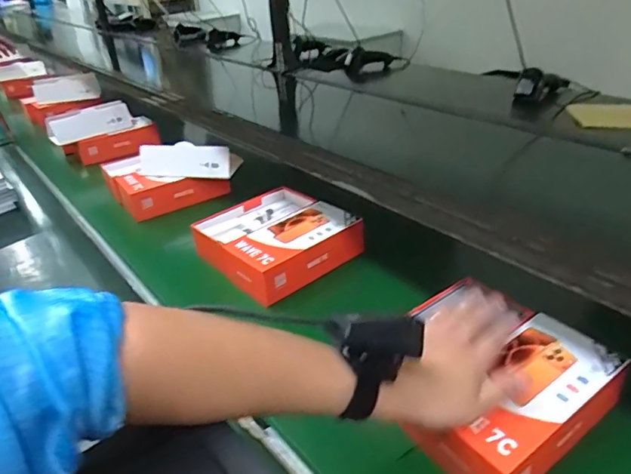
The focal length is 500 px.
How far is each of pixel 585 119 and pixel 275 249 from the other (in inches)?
35.82

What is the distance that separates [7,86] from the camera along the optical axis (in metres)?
1.851

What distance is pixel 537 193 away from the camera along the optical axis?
1220 mm

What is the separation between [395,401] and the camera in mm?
370

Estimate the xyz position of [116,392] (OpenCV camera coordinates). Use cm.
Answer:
(-11.0, 8.6, 27.7)

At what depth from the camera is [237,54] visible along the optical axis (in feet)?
8.073

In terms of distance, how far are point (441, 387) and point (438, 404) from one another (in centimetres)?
1.2

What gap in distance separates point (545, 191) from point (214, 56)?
179.6cm

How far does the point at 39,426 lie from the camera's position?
24.7 cm

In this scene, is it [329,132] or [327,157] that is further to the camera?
[329,132]

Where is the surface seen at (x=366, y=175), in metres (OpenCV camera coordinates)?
(0.099, -0.119, 0.971)

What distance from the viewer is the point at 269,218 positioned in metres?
0.806

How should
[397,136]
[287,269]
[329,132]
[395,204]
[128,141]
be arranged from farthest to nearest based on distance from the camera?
[329,132]
[397,136]
[128,141]
[395,204]
[287,269]

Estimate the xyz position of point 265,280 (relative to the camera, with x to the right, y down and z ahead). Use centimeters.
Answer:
(-6.3, 5.4, 62.5)

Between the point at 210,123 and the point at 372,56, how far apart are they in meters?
0.722

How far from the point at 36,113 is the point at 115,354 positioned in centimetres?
163.2

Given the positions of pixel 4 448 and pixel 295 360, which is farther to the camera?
pixel 295 360

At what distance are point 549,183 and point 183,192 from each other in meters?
0.858

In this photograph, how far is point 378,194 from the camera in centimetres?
88.2

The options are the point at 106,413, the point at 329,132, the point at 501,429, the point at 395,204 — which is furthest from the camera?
the point at 329,132

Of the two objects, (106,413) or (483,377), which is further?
(483,377)

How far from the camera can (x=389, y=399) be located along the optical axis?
14.52 inches

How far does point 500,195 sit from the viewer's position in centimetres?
126.8
